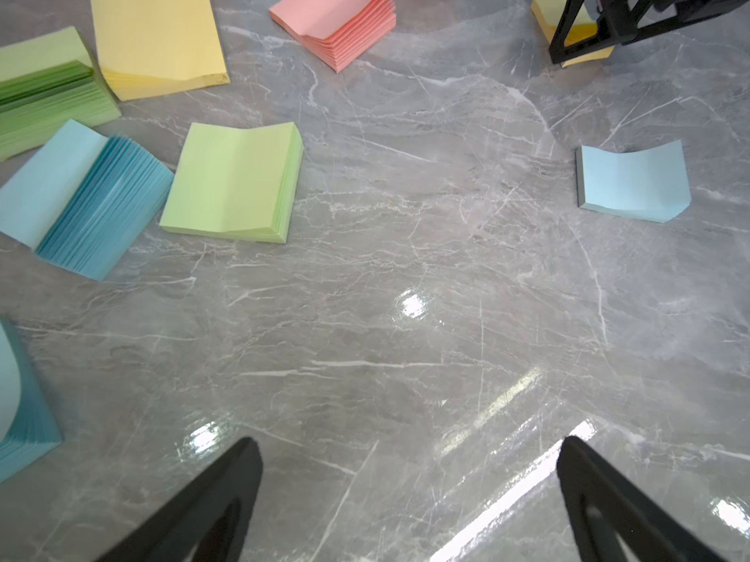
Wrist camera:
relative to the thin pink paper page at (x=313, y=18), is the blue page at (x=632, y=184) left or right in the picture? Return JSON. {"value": "right"}
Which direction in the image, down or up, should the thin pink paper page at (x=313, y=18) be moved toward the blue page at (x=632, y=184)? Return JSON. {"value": "down"}
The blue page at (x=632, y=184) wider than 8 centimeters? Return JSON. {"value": false}
